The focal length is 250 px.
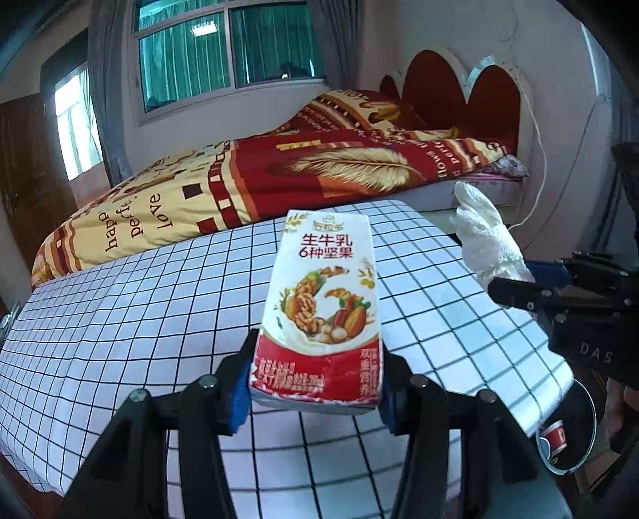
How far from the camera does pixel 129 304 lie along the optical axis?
0.335m

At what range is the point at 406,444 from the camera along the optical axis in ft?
0.507

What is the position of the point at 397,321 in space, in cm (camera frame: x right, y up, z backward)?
(9.8, -5.6, -26.6)

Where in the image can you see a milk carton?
[326,304]

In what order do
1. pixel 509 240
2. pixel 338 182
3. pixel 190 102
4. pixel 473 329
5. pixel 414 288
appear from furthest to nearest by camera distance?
pixel 190 102 > pixel 338 182 > pixel 414 288 > pixel 473 329 > pixel 509 240

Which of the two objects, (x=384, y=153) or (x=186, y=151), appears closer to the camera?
(x=384, y=153)

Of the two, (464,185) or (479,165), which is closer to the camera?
(464,185)

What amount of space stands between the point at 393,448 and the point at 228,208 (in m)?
0.525

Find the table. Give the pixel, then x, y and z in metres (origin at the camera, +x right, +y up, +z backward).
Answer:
(120, 319), at (-0.315, -0.078, -0.305)

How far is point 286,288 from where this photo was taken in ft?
0.364

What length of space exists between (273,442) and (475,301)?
286 millimetres

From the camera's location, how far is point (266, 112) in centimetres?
158.1

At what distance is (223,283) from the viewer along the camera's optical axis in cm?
36.2

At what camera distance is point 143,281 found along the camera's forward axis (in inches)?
15.21

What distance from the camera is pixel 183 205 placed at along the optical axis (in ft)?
1.610

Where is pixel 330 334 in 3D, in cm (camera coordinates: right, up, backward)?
(0.8, -2.5, -9.6)

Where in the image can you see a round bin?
(575, 463)

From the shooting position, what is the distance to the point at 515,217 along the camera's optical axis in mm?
781

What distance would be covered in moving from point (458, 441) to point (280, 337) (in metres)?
0.187

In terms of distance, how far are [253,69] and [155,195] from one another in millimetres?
1741
